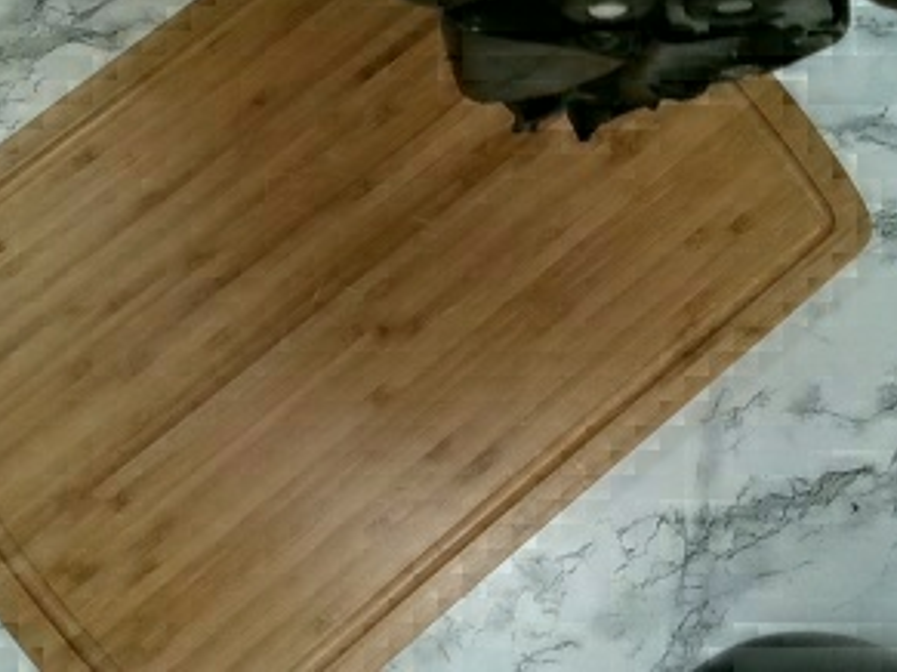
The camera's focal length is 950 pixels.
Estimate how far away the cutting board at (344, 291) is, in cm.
44.9
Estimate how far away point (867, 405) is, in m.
0.43
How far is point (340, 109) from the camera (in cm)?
45.4
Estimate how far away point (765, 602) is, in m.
0.42
